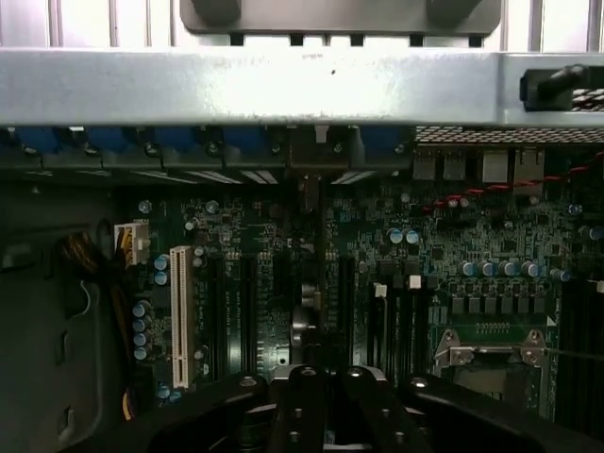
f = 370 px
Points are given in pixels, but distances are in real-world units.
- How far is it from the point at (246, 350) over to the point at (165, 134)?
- 166mm.
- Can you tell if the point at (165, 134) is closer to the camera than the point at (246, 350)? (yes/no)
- Yes.
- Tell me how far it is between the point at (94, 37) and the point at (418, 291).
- 266mm.
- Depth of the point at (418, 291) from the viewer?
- 229mm.
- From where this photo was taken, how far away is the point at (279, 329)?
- 238mm.
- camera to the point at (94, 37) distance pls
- 242mm.
